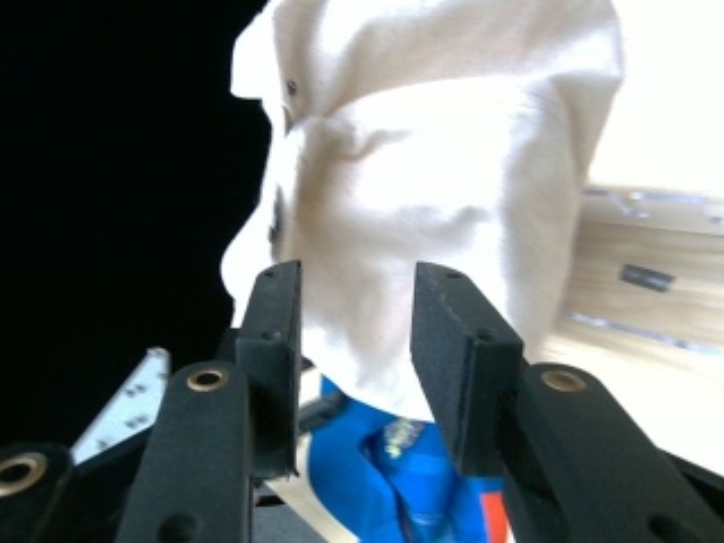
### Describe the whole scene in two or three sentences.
Two black gripper fingers reach in from the bottom of the view toward a brightly lit piece of white fabric. Below the fabric is something bright blue with a bit of red-orange beside it, and to the right is a pale wood-like surface with a small dark grey piece on it. The upper left is almost completely black.

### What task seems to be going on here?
Handling a piece of fabric

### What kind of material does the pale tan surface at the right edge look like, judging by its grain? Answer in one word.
Wood

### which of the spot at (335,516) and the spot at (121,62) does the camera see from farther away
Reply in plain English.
The farther one is the spot at (121,62).

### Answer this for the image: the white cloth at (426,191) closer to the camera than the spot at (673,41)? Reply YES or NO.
YES

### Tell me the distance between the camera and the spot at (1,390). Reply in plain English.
98.7 cm.

